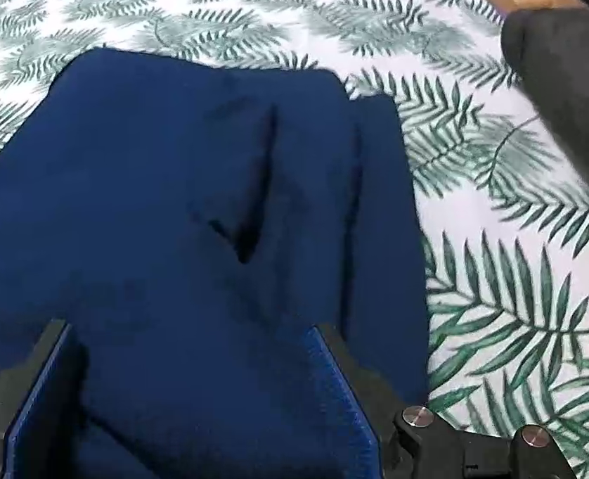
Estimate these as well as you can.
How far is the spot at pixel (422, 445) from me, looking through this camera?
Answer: About 7.2cm.
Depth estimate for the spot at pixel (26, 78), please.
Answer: About 41.3cm.
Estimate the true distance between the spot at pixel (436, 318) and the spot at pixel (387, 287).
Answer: About 3.9cm.
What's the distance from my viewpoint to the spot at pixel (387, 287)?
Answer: About 16.9cm.
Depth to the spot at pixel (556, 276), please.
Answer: About 20.1cm.
